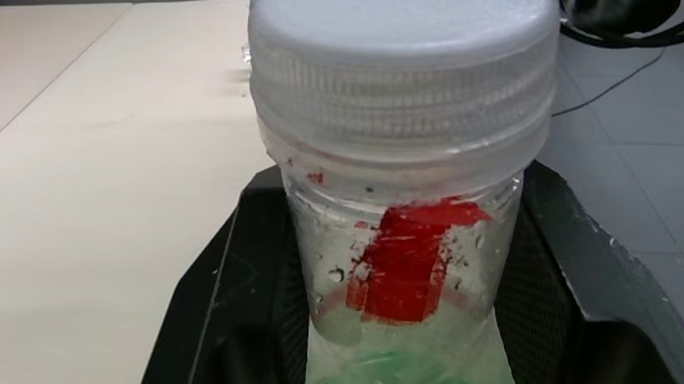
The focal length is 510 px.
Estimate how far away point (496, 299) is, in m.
0.076
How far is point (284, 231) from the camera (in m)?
0.067
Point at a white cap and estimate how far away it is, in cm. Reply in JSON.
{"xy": [399, 18], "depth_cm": 5.6}
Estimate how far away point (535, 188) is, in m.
0.071
